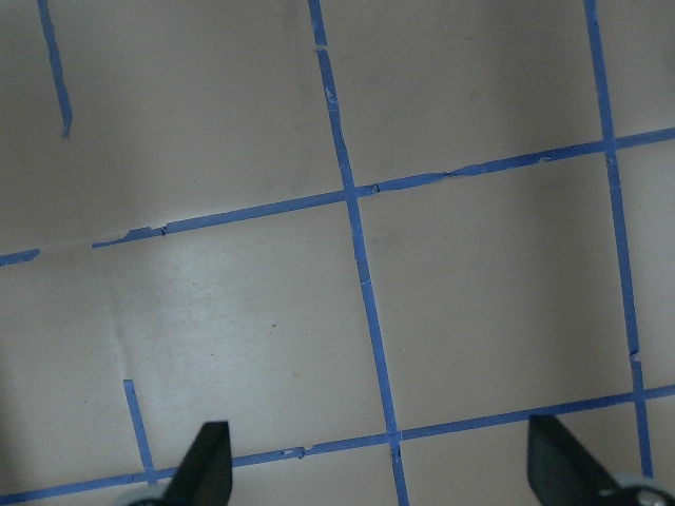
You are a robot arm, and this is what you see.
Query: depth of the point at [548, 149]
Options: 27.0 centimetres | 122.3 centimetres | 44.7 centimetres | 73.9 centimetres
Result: 44.7 centimetres
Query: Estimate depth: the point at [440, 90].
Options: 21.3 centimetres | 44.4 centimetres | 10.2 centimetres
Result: 44.4 centimetres
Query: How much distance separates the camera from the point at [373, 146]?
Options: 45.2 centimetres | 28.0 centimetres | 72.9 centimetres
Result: 45.2 centimetres
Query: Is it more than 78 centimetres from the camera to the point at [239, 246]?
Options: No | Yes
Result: No
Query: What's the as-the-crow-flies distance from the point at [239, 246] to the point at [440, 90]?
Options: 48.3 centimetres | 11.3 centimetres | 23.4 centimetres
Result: 23.4 centimetres
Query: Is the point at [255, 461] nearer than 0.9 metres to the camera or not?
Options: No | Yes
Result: Yes
